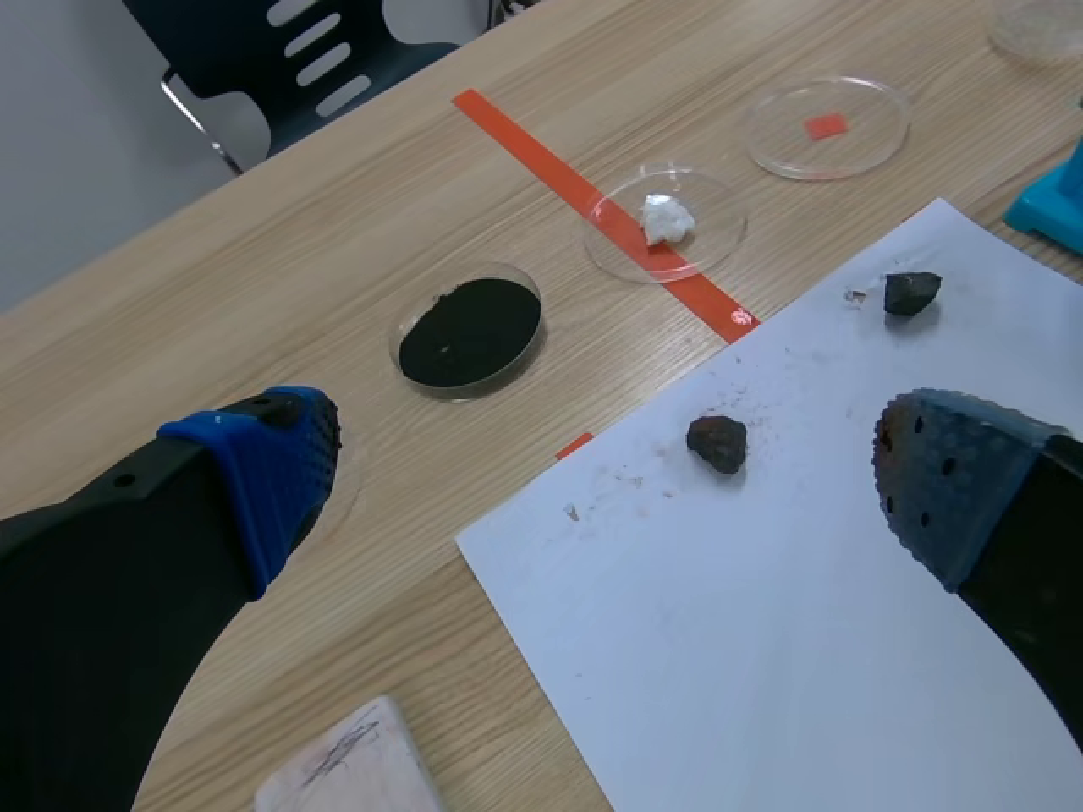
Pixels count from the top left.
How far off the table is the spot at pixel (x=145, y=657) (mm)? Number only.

204

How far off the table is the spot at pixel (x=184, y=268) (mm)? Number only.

0

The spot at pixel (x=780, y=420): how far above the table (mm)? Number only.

0

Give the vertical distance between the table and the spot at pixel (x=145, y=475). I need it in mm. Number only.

213

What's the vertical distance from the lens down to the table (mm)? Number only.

268

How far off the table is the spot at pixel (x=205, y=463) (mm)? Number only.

207

